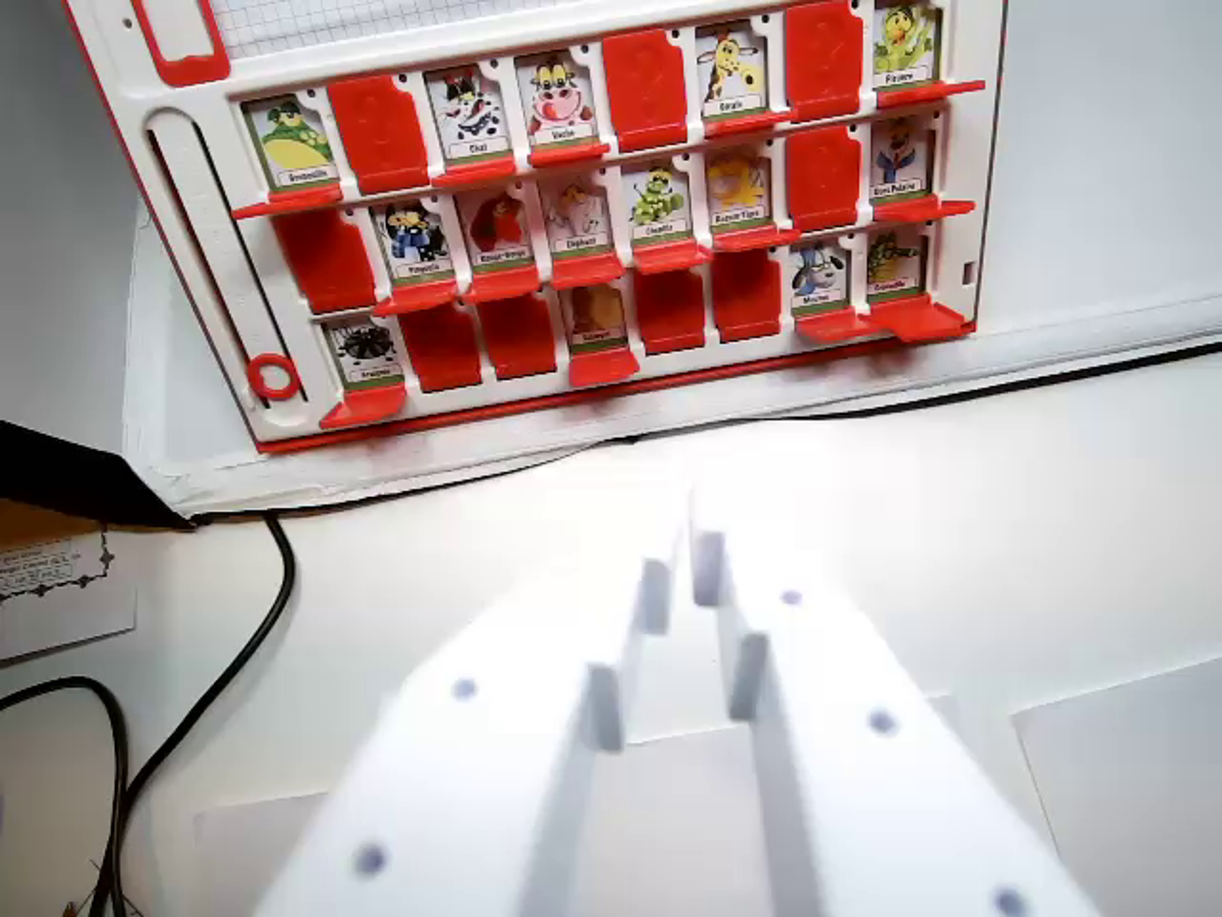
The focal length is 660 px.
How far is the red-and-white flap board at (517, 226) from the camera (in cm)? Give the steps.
Physical span: about 31.4 cm
Endpoints: (157, 226), (986, 226)
Apparent span = 986 - 157 = 829 px
Distance = focal length * physical span / apparent span = 660 * 31.4 / 829 = 25.0 cm
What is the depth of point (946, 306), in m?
0.27
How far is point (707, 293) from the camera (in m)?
0.27
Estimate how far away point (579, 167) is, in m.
0.24
